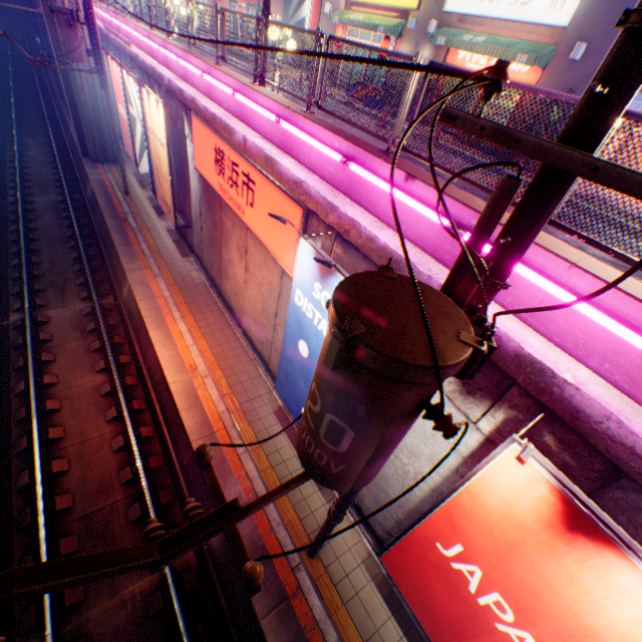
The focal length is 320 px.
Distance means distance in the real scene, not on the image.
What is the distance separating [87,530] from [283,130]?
33.1ft

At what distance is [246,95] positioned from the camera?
7812 mm

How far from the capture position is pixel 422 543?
4.82m

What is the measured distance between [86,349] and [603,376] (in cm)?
1348

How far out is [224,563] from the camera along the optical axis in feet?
23.8

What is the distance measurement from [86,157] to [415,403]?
25.6 metres

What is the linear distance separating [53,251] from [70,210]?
3.89 m

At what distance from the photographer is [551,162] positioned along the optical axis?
1.67 m

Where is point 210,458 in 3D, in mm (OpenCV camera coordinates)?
(-904, 1125, 2617)

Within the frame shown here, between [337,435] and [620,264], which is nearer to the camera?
[337,435]

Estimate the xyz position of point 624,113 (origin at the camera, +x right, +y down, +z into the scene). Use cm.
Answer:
(290, -198, 307)

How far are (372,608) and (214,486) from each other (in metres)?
6.20

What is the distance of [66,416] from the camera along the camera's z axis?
9.28m

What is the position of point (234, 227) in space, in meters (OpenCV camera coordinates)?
(-2.62, -2.83, 9.69)

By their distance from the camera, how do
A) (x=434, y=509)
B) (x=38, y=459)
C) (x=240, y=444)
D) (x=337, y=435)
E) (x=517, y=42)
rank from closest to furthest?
(x=337, y=435) < (x=240, y=444) < (x=434, y=509) < (x=38, y=459) < (x=517, y=42)

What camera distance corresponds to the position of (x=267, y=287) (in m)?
8.77

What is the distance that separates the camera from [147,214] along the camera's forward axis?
16.2 meters

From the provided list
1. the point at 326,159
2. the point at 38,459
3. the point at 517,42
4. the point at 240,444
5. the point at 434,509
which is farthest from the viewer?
the point at 517,42

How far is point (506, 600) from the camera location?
12.4ft

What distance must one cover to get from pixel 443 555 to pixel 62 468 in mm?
9124

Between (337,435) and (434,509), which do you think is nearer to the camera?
(337,435)

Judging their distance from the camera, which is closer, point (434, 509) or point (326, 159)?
point (434, 509)

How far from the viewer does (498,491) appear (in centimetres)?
351
